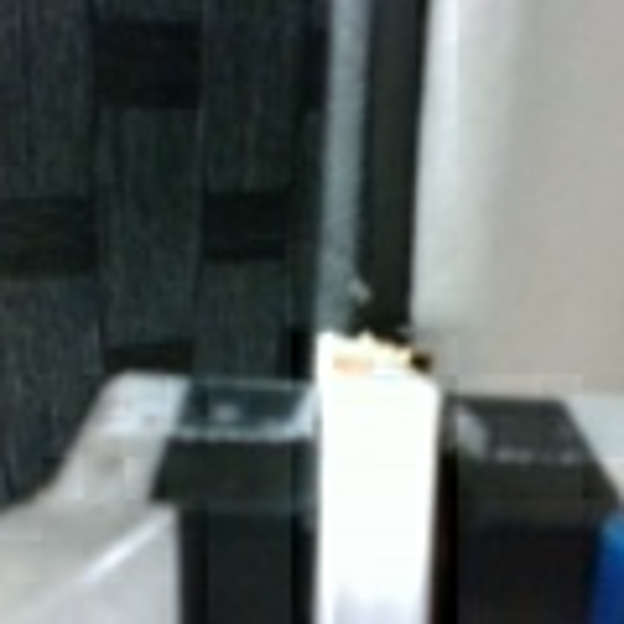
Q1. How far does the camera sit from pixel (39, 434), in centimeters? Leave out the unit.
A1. 31.1

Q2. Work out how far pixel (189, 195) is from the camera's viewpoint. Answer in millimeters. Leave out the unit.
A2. 292

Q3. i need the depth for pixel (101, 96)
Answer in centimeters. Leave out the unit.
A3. 26.3

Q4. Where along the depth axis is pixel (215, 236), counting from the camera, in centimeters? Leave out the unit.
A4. 30.4

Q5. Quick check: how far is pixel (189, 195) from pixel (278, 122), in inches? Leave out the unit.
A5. 1.7

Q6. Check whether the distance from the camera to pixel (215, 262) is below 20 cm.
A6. No.

